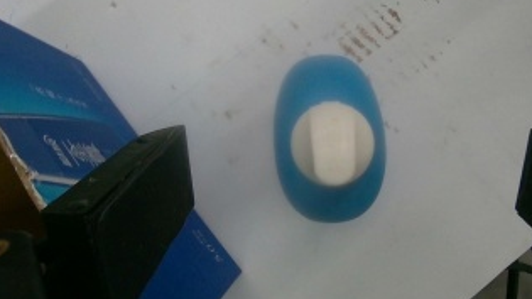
How wide must the gripper open to fit around the white cap?
A. 21.0 cm
B. 11.1 cm
C. 5.9 cm
D. 3.1 cm
Answer:
D
Please tell me whether the white cap or the blue cardboard box is farther from the camera.
A. the white cap
B. the blue cardboard box
Answer:
B
